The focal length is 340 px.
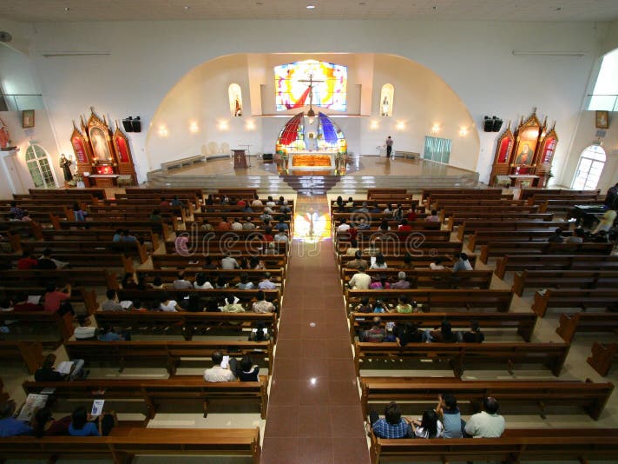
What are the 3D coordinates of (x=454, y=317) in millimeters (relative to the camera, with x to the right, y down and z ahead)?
(2314, 1361, 5386)

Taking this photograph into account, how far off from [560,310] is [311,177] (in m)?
10.0

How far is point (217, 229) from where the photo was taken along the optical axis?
8.67 m

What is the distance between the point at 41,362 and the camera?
4981mm

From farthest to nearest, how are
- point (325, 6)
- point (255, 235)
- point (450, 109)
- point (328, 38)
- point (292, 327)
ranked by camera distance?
point (450, 109) → point (328, 38) → point (325, 6) → point (255, 235) → point (292, 327)

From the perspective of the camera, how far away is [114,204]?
11549 millimetres

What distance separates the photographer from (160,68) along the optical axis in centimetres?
1435

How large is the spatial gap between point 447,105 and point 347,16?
6816 millimetres

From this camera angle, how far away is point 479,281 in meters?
6.70

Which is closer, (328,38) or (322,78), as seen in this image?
(328,38)

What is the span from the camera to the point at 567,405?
4.34 m

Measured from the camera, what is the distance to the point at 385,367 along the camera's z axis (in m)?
4.97

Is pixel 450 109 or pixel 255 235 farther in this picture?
pixel 450 109

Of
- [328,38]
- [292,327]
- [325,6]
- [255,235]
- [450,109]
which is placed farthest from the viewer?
[450,109]

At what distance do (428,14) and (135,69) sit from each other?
1211 centimetres

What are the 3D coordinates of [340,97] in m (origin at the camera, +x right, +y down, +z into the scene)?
(1.72, -7.31, 18.39)

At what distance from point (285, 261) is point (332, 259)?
1253 millimetres

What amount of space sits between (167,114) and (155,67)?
231 centimetres

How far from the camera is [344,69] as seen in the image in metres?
17.9

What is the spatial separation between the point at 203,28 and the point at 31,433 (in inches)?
584

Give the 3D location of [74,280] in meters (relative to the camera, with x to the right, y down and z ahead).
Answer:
(-4.73, 0.97, 6.76)

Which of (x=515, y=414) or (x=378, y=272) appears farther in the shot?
(x=378, y=272)

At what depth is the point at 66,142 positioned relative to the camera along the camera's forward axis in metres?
15.3
